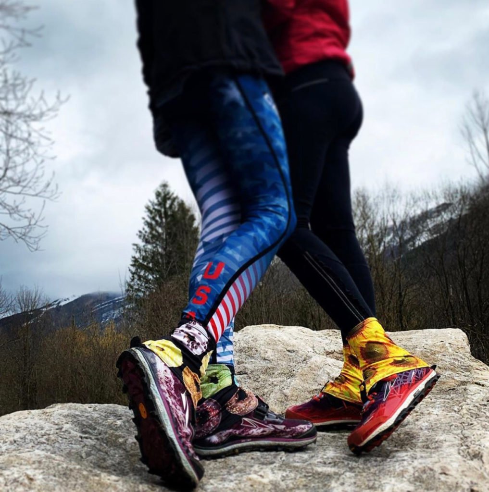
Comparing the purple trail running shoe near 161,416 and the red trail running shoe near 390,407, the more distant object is the red trail running shoe.
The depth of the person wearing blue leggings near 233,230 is 1.6m.
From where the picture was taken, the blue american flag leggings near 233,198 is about 1.6m away.
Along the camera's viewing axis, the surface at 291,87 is 1.6m out.
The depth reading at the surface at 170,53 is 1.4m.
